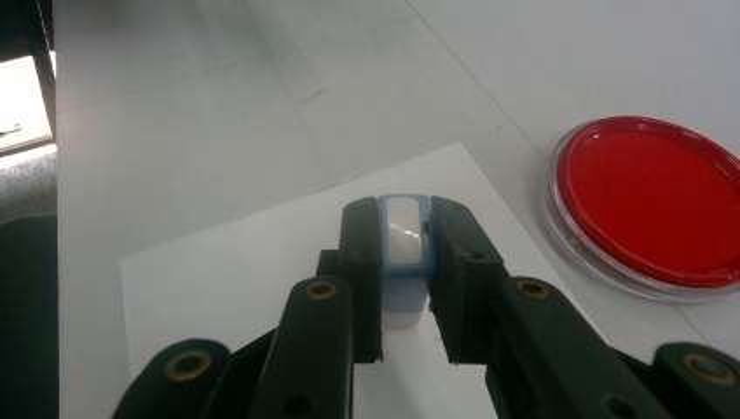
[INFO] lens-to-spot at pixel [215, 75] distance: 19.6 centimeters
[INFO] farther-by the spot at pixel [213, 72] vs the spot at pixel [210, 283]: 6.0 centimeters
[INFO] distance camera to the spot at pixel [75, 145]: 17.1 centimeters
